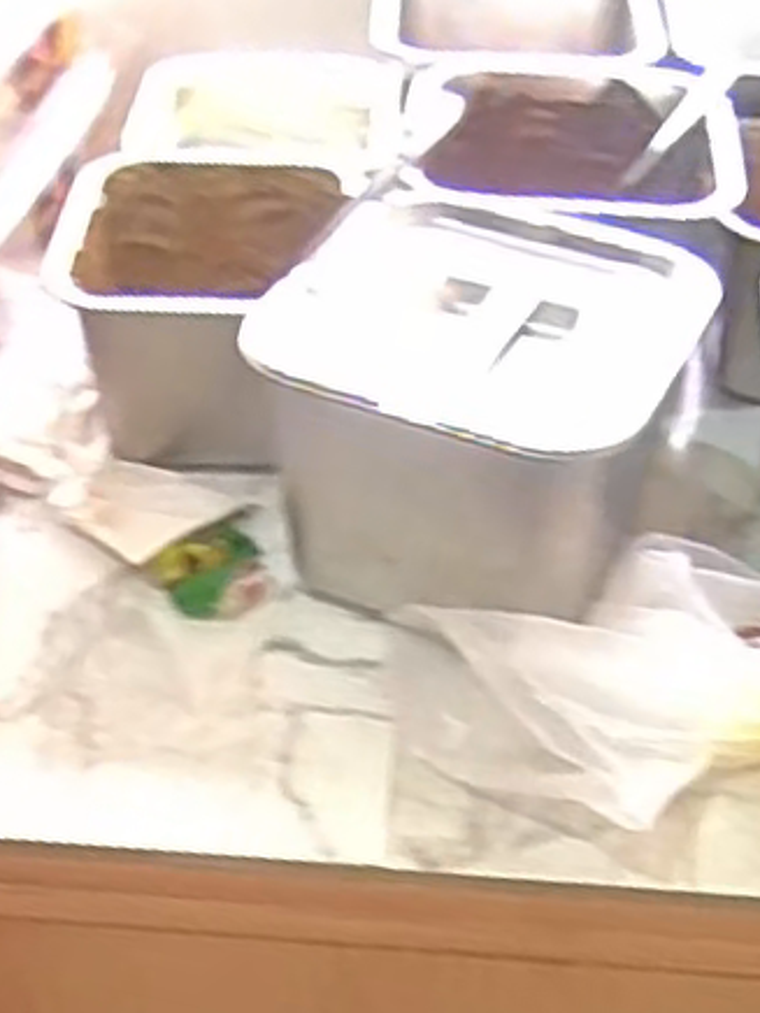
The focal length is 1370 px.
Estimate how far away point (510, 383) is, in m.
0.46
